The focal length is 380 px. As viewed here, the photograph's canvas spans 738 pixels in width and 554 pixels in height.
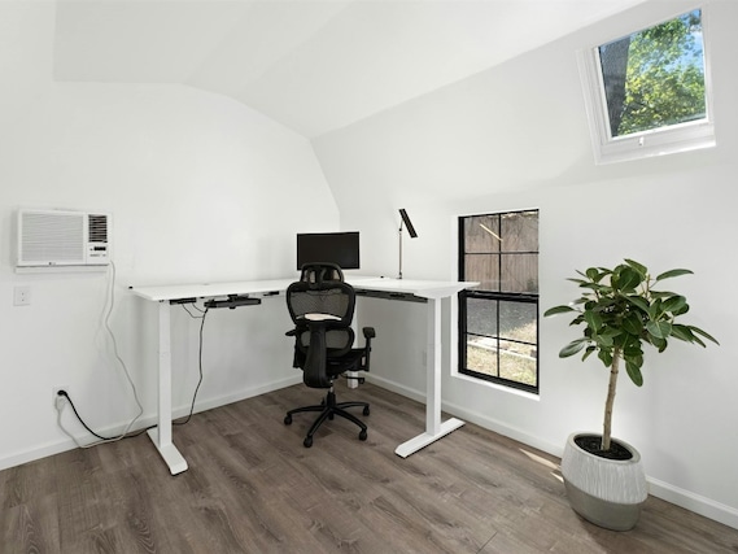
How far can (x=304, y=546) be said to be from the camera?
1.80 meters

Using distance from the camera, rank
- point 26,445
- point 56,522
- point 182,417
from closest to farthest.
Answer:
point 56,522
point 26,445
point 182,417

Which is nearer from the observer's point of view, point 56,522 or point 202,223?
point 56,522

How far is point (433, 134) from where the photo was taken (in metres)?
2.96

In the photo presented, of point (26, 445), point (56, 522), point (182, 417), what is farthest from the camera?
point (182, 417)

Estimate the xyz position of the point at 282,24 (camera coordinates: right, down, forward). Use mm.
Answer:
(-512, -1474, 2184)

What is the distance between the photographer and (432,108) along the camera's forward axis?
281 cm

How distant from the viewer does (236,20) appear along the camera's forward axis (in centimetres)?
211

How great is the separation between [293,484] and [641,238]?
253cm

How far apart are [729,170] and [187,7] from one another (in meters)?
2.89

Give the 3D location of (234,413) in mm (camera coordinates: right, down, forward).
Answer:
(-1176, 1179, 3228)

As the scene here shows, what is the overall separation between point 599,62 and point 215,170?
2.87 meters

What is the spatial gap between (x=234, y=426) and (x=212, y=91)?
2.79 m

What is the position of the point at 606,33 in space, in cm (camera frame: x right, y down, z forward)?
(122, -126, 201)

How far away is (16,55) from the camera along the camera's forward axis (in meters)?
1.67

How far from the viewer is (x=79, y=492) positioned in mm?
2131

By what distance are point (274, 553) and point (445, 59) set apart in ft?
9.37

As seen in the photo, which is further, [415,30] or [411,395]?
[411,395]

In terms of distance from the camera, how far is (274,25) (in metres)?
2.19

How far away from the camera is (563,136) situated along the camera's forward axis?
2409 millimetres

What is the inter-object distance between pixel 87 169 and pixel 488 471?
3427 millimetres

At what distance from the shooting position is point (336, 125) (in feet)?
11.5
